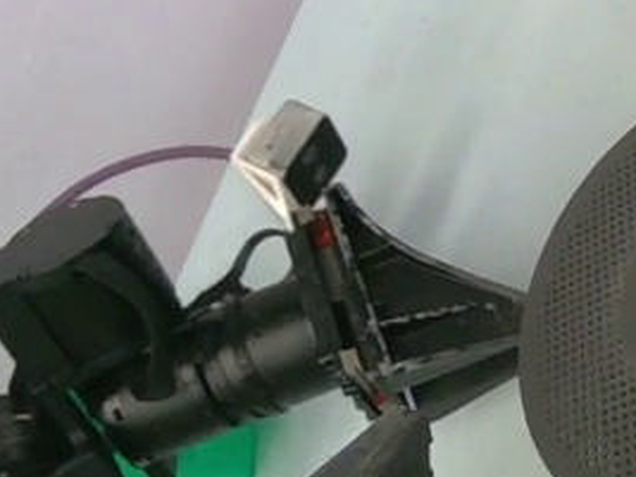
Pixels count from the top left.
Could you estimate how far point x=601, y=423 is from the camera?
37.8 centimetres.

How far does point x=67, y=423 lie from the point of view of this shot?
46.9 centimetres.

How much more remote from the camera is point x=546, y=203 than point x=627, y=237?
15.4 centimetres.

So how far away from us is point x=556, y=380 in this picture?
40.8 centimetres.

